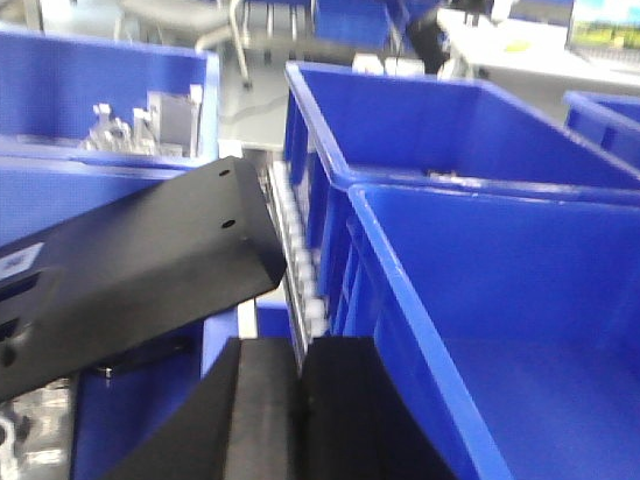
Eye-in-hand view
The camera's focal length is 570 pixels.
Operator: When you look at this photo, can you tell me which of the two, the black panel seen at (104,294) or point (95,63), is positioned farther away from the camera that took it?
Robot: point (95,63)
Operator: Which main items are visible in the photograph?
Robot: Blue bins, a black panel, metallic parts and dark gripper jaws.
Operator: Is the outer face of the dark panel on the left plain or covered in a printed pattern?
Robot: The face is largely plain and dark, without a printed pattern.
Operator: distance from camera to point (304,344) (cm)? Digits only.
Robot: 62.8
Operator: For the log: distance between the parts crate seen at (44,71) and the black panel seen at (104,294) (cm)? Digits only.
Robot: 66.3
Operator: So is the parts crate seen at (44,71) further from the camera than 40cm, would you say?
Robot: yes
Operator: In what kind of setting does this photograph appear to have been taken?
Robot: It appears to have been taken in an industrial or workshop setting with parts storage.
